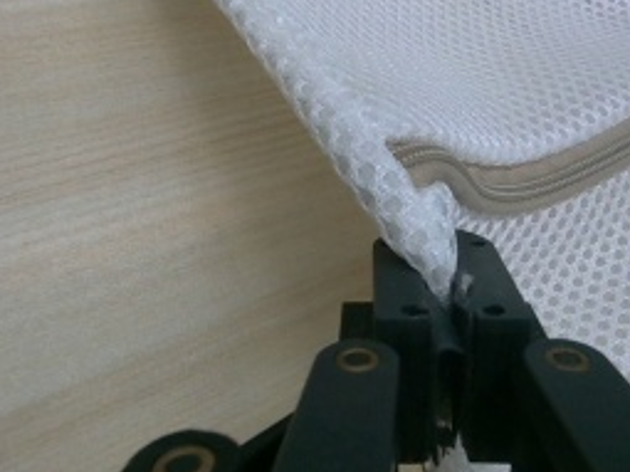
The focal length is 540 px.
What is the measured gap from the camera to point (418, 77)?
14.5 cm

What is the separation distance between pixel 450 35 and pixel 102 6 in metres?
0.097

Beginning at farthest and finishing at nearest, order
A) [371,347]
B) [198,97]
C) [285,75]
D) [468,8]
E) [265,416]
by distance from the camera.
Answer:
[468,8]
[198,97]
[265,416]
[285,75]
[371,347]

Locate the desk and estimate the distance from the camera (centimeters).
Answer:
(87, 189), 12.8 centimeters

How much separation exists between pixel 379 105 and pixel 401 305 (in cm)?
6.2

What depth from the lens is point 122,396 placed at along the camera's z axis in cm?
11.6

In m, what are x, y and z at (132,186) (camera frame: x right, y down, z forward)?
(-0.042, -0.012, 0.131)

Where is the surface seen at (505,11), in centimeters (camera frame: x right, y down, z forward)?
(6.3, -7.5, 17.2)

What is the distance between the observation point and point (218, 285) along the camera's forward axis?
5.12 inches

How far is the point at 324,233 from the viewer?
5.64 inches

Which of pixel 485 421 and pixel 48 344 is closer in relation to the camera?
pixel 485 421

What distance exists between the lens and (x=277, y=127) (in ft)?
0.489

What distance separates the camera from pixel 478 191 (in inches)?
4.71

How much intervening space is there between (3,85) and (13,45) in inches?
0.43

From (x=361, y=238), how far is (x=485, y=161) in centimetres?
4.2

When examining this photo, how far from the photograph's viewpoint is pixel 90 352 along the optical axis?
0.117 meters

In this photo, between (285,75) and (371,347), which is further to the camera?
(285,75)

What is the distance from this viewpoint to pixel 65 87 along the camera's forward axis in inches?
5.28
